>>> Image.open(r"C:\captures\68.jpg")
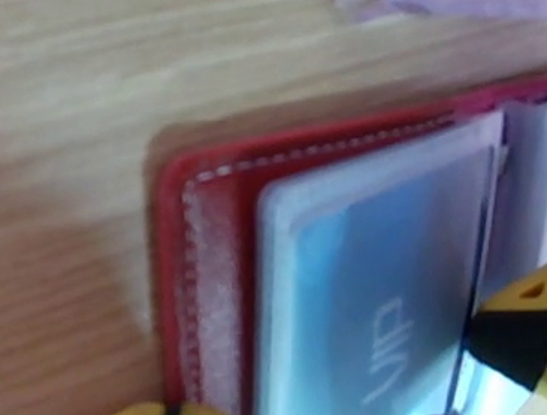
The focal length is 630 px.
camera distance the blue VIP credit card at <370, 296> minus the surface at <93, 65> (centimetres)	3
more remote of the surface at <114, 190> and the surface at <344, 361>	surface at <344, 361>
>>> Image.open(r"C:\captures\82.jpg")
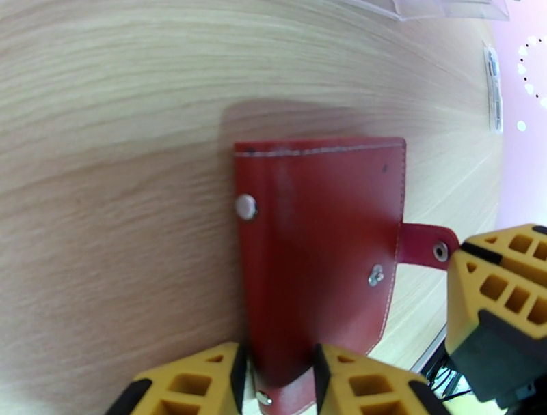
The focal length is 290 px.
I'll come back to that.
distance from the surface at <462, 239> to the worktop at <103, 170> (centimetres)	32
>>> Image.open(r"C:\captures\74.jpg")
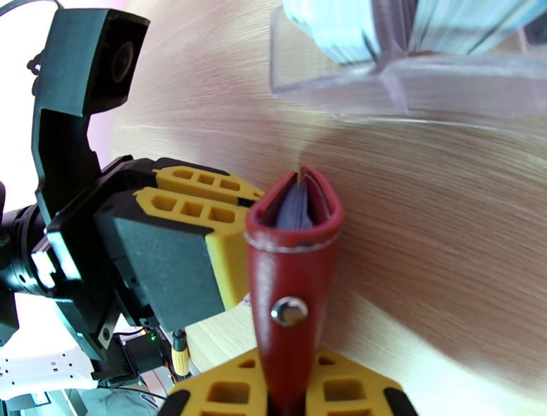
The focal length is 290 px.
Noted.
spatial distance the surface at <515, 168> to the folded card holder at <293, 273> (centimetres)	7
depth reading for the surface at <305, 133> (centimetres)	12
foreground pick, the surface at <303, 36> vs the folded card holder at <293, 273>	folded card holder at <293, 273>
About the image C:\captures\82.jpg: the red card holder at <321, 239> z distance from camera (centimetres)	8
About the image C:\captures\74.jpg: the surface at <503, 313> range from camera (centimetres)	7
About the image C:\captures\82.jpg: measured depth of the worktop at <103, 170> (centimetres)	6
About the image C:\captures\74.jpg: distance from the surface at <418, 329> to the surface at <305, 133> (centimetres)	9
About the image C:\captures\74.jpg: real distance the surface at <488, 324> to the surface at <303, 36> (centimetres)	13
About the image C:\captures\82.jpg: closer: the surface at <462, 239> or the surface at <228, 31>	surface at <228, 31>
